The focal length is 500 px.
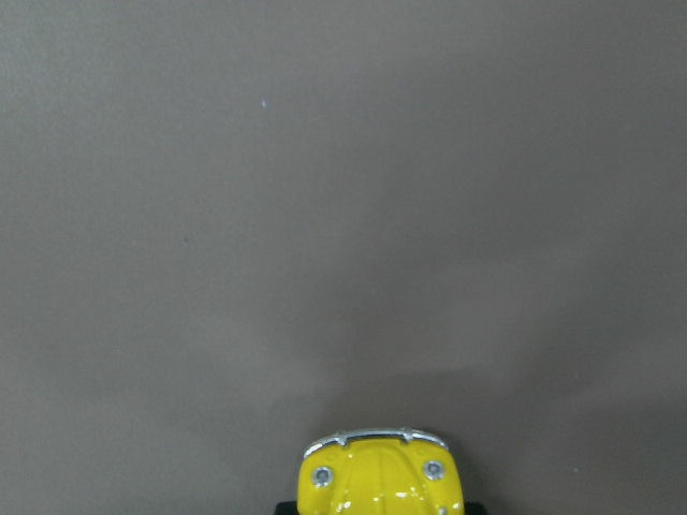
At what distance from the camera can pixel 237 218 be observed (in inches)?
6.21

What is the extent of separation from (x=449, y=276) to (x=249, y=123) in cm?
8.0

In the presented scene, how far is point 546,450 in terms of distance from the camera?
171 mm

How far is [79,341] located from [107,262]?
0.093 feet

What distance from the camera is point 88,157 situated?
159 mm

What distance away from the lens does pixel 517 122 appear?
159mm

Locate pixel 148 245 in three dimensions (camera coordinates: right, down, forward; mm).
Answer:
(-63, -5, 162)

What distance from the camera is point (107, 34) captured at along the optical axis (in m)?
0.16

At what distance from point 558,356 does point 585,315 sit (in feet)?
0.05

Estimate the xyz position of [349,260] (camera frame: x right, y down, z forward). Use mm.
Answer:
(2, 0, 159)

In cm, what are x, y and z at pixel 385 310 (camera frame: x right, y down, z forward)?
(1.4, 1.7, 16.2)

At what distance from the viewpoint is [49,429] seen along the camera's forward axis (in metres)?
0.17

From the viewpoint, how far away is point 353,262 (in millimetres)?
159

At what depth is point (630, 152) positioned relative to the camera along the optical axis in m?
0.16

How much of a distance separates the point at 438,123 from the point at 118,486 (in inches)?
6.35

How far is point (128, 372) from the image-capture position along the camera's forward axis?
166 mm

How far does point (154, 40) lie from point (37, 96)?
0.04 m

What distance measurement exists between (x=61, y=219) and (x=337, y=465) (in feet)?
0.38
